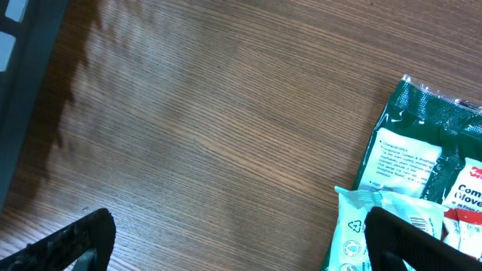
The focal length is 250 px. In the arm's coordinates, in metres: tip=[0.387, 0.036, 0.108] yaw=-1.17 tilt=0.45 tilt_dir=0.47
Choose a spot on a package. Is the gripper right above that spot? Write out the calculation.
Package: pixel (420, 211)
Going straight down, the gripper lands at: (245, 174)
Gap right in the picture ≈ 0.135 m
Gap up in the picture ≈ -0.023 m
Picture right, in the arm's axes = (cos(yaw), sin(yaw)) = (cos(-1.17), sin(-1.17)) = (0.390, -0.921)
Picture up, in the arm's axes = (-sin(yaw), cos(yaw)) = (0.921, 0.390)
Move = gap right · picture right + gap up · picture up = 0.135 · (0.390, -0.921) + (-0.023) · (0.921, 0.390) = (0.031, -0.133) m
Goal = tip + move = (0.387, 0.036) + (0.031, -0.133) = (0.418, -0.097) m
Length of the move = √(0.031² + (-0.133)²) = 0.137 m
Lined up (within 0.02 m)? 0.137 ≥ 0.02, so no
